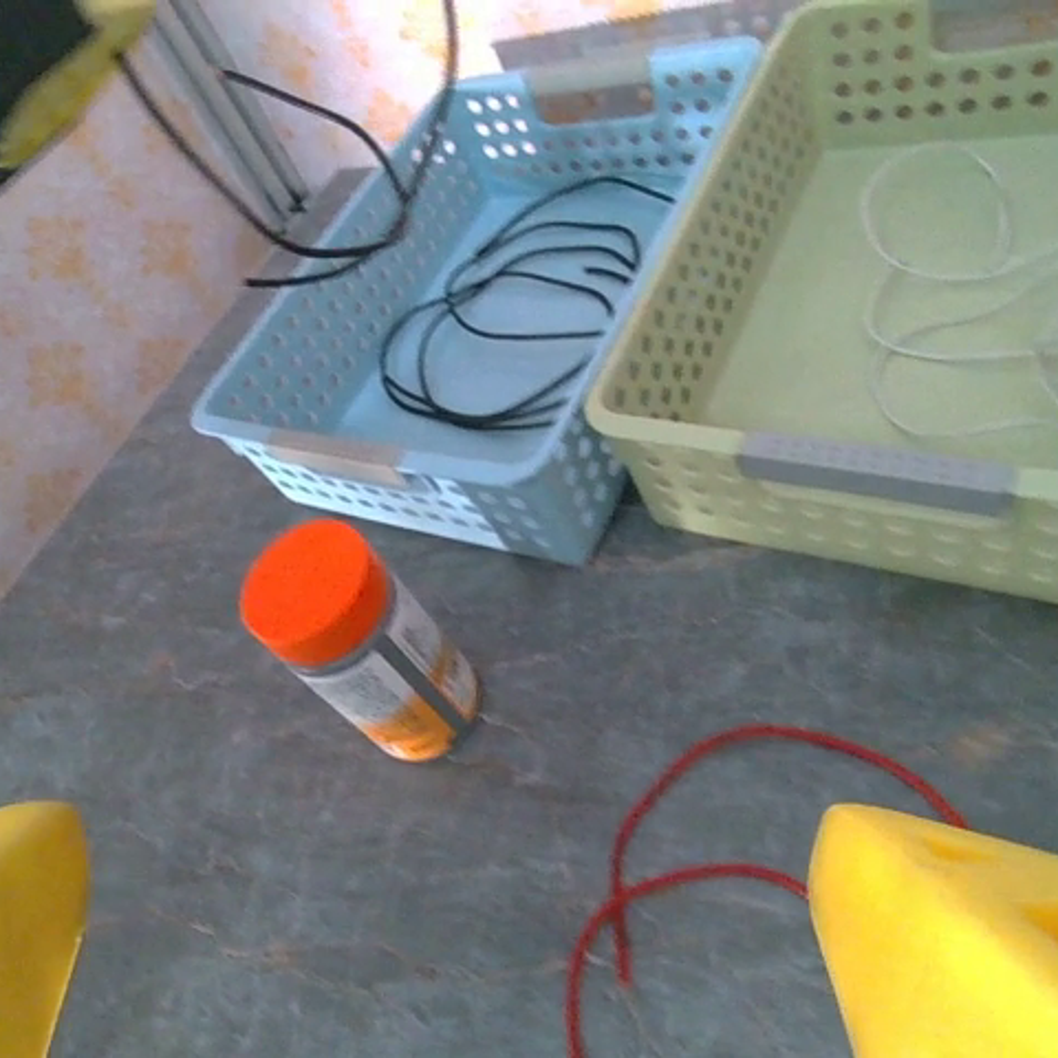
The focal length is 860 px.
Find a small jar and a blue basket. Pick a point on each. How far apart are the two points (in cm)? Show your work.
Small jar: pixel (322, 605), depth ~ 29.4 cm
Blue basket: pixel (298, 402), depth ~ 49.0 cm
Offset in the image plane ~ 10.5 cm
Depth offset = 49.0 - 29.4 = 19.6 cm
Distance = sqrt(offset in the image plane**2 + depth offset**2) = sqrt(10.5**2 + 19.6**2) = 22.2 cm
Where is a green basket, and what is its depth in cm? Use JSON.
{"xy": [739, 413], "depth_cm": 40.4}
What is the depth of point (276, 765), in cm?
39.7
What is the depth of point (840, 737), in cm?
30.5
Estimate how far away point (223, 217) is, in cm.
74.1
